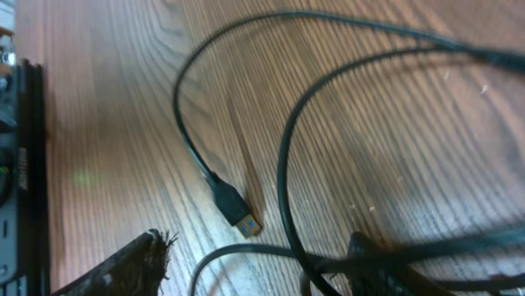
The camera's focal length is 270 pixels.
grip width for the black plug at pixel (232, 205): 17 millimeters
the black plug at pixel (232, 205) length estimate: 53 millimeters
